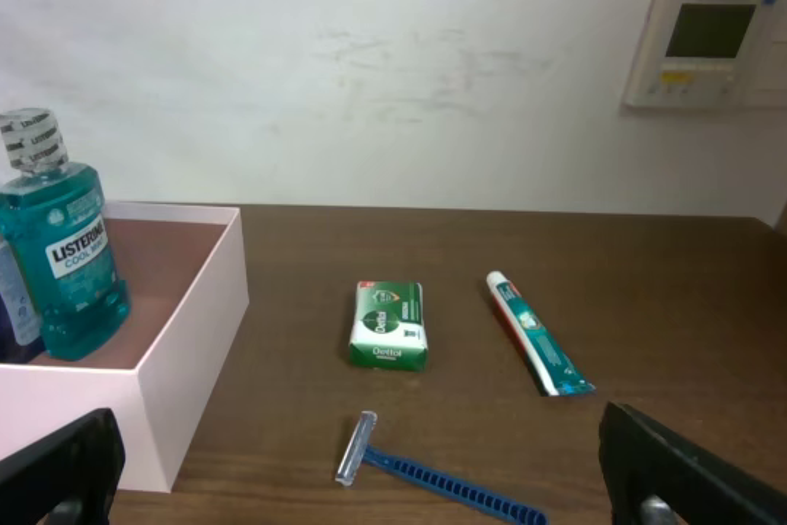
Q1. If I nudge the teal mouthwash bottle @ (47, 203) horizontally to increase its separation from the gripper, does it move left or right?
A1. left

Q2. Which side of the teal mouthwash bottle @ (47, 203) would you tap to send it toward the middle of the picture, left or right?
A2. left

